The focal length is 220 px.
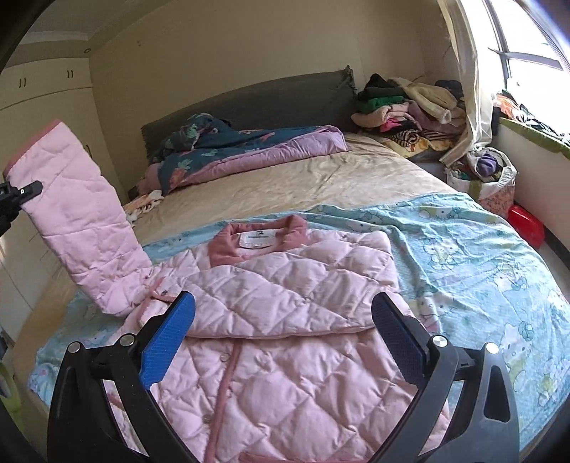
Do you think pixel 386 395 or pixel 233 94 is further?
pixel 233 94

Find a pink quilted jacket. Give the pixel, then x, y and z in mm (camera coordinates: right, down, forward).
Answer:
[285,342], at (2, 145, 269)

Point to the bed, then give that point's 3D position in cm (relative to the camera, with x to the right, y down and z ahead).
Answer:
(285, 178), at (0.7, -24.7, 95.6)

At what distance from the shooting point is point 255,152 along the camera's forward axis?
3.954 feet

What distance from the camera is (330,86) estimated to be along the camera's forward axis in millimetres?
1604

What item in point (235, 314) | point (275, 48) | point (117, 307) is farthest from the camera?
point (275, 48)

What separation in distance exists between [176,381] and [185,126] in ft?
5.14

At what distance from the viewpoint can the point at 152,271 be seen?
477 mm

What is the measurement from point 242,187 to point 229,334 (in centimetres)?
80.8

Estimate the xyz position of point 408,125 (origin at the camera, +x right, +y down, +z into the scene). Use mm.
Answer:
(897, -782, 1251)

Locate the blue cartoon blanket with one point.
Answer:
[481, 256]

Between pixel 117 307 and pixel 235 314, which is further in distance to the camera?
pixel 117 307

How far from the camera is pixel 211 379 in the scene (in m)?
0.23

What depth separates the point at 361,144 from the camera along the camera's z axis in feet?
3.97

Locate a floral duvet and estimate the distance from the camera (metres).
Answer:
(249, 146), 1.265 metres

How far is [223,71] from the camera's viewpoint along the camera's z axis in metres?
1.67

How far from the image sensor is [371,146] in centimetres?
112.3

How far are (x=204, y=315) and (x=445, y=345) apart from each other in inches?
12.21

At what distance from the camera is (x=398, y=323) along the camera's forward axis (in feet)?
0.26

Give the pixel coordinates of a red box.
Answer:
(526, 224)

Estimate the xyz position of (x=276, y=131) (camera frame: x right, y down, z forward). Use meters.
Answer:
(-0.044, -0.650, 1.289)

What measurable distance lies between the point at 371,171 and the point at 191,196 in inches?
35.11
